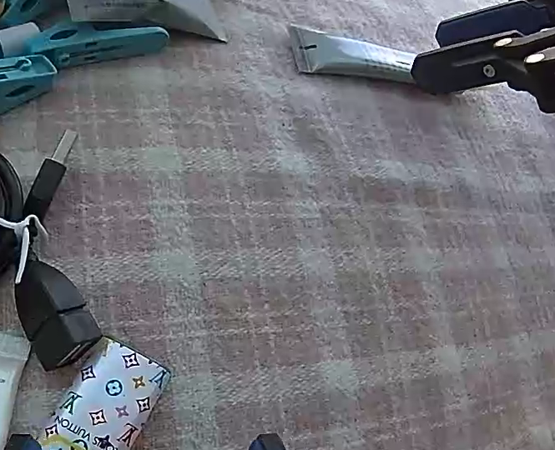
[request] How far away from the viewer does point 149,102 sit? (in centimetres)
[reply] about 18.1 cm
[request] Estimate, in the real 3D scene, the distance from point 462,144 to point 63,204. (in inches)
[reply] about 7.3 in
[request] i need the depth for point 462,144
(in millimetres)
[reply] about 242 mm
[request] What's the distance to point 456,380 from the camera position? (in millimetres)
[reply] about 176 mm
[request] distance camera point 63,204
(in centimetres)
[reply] about 15.0 cm
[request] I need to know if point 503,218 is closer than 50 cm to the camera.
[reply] yep
